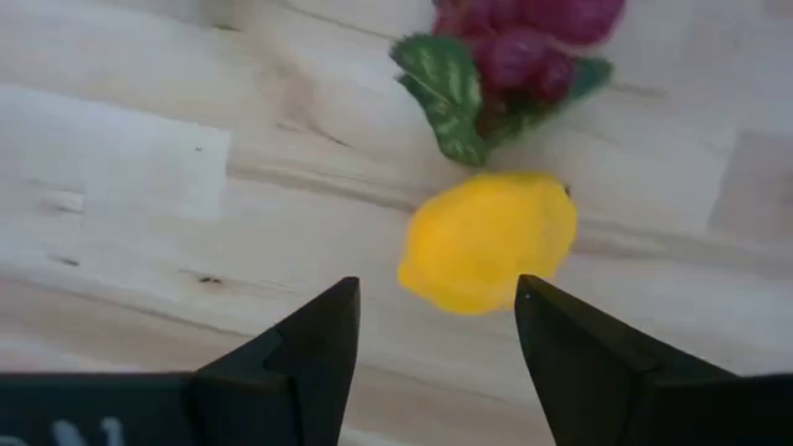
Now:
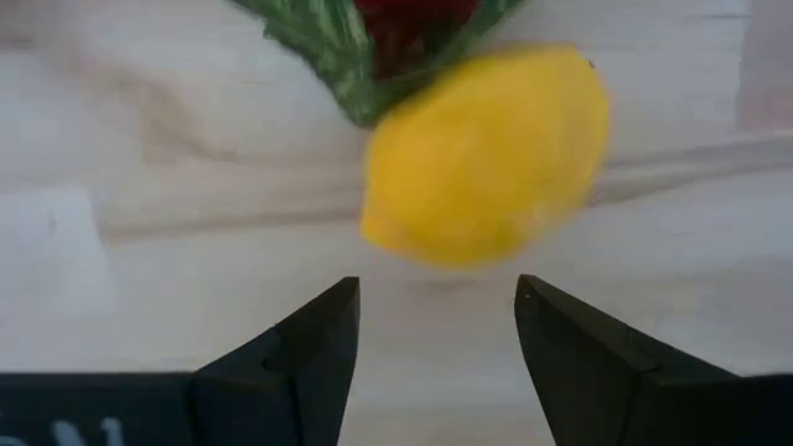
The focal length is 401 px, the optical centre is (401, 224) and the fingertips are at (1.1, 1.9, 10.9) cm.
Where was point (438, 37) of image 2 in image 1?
[518, 107]
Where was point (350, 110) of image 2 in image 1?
[442, 143]
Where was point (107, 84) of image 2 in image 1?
[270, 67]
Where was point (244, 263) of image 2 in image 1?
[324, 221]
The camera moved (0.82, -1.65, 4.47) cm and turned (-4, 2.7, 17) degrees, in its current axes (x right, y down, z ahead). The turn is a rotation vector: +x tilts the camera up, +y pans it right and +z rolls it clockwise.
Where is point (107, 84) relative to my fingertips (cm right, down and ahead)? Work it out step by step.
In image 1: (270, 67)
Lens distortion: small
Corrected for the turn = (270, 67) rotated by (4, -2.7, -17) degrees = (198, 82)
Shift in x = 198 − 107 = 91 px
Pixels from centre = 198 − 401 = -203 px
Depth = (focal length × move right − pixels from centre × move ahead) / shift = (401 × 0.82 − (-203) × 4.47) / 91 = (328.82 − (-907.41)) / 91 = 1236.23 / 91 = 13.6 cm
Right of the camera ≈ -10.2 cm
Down from the camera ≈ -4.8 cm
From the fingertips = (right, down, depth) − fingertips = (-10.2, -4.8, 13.6) − (1.1, 1.9, 10.9) = (-11.3, -6.7, 2.7) cm
Would the fingertips close on that exact spot? no
